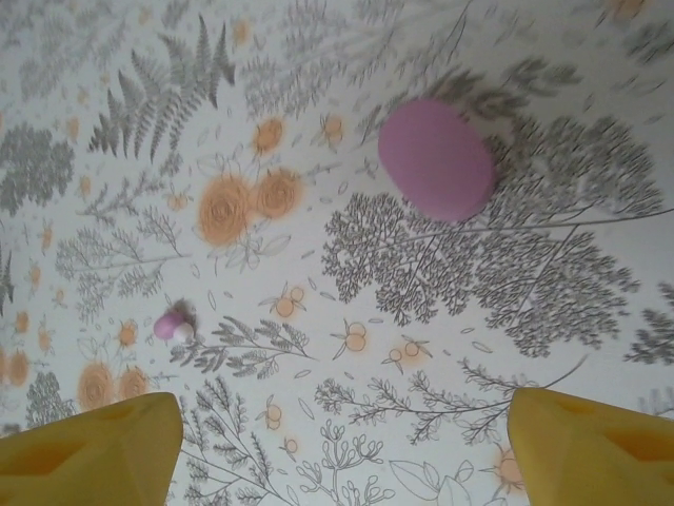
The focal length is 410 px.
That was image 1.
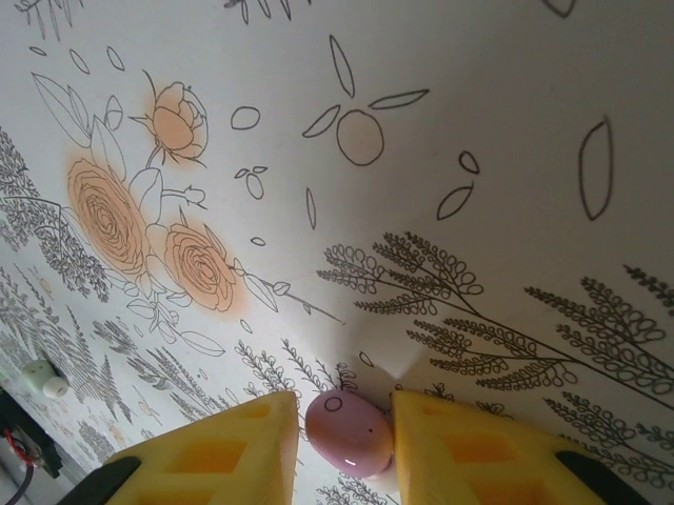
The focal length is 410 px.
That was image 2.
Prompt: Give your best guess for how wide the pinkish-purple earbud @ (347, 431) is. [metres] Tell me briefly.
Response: Maybe 0.016 m.

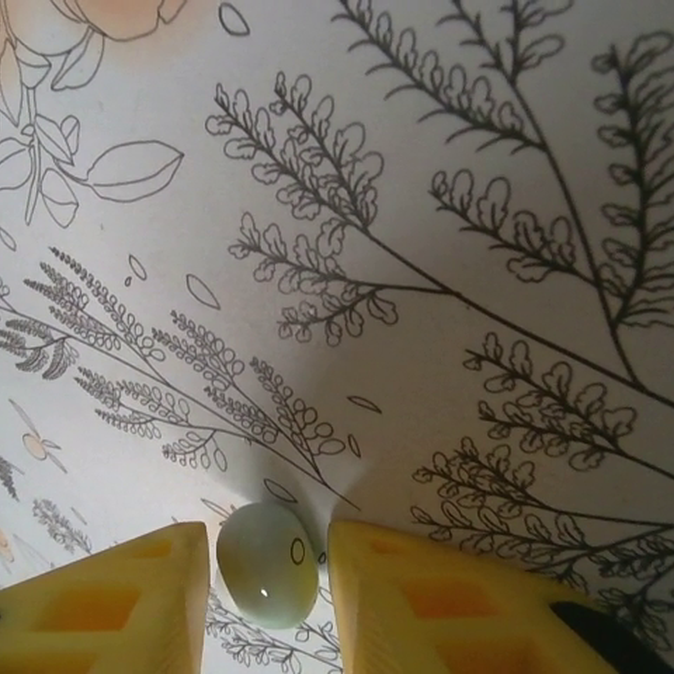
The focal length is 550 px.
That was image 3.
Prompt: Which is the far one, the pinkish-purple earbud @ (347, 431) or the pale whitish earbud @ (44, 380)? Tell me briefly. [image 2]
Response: Looks like the pale whitish earbud.

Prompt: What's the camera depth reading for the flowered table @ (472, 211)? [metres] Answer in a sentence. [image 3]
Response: I'd say 0.058 m.

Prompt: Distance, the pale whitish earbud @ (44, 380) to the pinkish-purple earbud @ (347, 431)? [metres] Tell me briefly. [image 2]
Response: Just about 0.234 m.

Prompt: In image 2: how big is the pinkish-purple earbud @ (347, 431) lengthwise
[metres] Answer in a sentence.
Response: It's about 0.023 m long.

